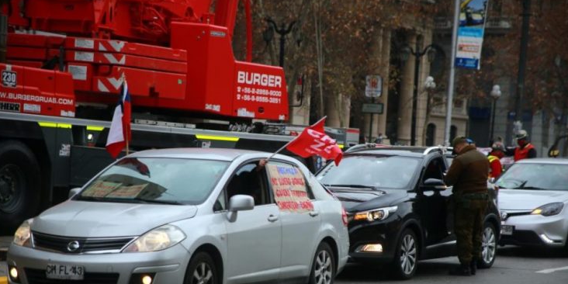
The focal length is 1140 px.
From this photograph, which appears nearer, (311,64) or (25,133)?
(25,133)

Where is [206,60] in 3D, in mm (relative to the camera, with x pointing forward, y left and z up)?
(17395, 1192, 1251)

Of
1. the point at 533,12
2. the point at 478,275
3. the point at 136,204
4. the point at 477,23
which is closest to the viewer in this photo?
the point at 136,204

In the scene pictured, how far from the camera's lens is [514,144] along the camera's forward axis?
1437 inches

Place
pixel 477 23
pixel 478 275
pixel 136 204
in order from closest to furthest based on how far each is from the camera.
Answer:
pixel 136 204, pixel 478 275, pixel 477 23

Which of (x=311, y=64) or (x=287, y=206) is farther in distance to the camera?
(x=311, y=64)

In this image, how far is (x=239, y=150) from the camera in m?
10.9

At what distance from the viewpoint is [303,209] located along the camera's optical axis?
432 inches

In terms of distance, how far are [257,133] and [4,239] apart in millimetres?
5473

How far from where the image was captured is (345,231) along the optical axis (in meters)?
11.7

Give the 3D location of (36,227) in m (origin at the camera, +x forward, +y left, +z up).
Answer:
(9.29, 2.02, -0.70)

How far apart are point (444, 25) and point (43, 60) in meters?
52.3

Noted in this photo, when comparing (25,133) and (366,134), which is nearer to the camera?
(25,133)

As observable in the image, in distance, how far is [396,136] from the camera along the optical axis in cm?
6822

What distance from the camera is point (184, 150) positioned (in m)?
10.8

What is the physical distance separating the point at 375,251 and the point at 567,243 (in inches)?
217

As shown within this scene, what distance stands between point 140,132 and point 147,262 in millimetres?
8028

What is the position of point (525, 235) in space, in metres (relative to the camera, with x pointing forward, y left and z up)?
(17.19, -3.65, -1.41)

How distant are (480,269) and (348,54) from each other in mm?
26228

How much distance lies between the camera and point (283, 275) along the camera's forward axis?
1056 cm

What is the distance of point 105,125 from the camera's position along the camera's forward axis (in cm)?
1606

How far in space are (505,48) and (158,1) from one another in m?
37.6

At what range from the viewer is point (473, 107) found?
258 ft
